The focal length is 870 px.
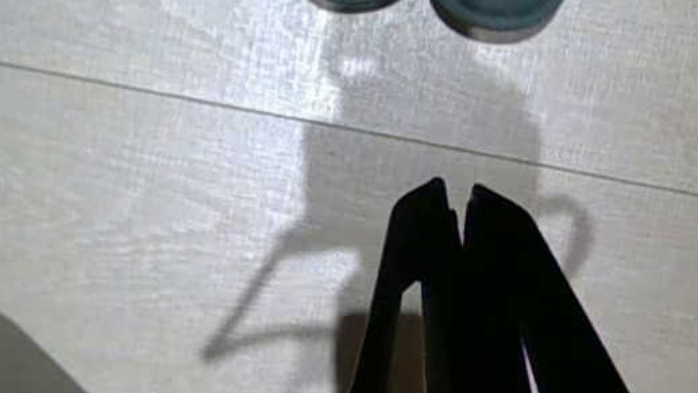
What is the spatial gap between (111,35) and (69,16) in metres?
0.03

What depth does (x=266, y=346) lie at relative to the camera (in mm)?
517

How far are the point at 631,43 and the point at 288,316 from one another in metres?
0.25

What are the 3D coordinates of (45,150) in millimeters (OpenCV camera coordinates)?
(-173, -26, 510)

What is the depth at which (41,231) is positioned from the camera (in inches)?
20.29

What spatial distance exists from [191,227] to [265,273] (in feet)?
0.17

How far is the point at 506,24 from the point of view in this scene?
18.31 inches

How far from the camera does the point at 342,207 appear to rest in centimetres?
50.5

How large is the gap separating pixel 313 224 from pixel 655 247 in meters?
0.20

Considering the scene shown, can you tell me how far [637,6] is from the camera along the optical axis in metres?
0.48

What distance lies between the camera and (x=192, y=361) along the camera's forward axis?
52.0 cm

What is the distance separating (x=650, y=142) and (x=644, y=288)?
85 mm

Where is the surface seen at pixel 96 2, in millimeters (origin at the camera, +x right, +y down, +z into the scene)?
(-140, -108, 499)

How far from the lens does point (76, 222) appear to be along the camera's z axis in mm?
514

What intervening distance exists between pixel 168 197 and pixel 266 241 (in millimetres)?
62

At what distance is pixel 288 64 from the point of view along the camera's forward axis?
1.632 feet

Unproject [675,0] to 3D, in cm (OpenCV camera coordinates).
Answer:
(18.2, -10.9, 48.2)

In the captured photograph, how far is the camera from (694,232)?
0.50 m
